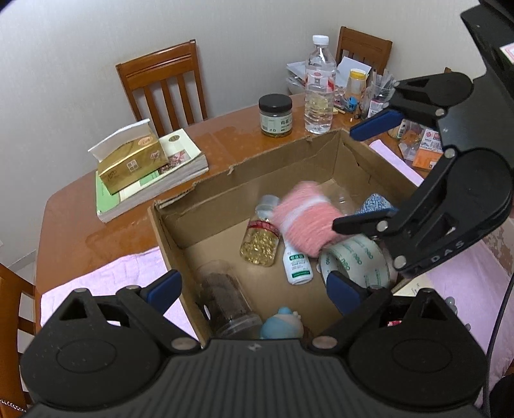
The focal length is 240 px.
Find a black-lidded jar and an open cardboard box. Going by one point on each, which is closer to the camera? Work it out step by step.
Black-lidded jar: pixel (276, 114), depth ≈ 45.6 cm
Open cardboard box: pixel (243, 163), depth ≈ 29.3 cm
Depths: 29.3 < 45.6
Closer to the camera: open cardboard box
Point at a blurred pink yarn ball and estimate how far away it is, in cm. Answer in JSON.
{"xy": [306, 218], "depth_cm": 25.9}
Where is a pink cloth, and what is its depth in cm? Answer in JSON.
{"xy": [105, 276], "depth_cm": 31.6}
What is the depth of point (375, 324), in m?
0.074
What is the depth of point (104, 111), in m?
0.925
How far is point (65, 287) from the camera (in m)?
0.305
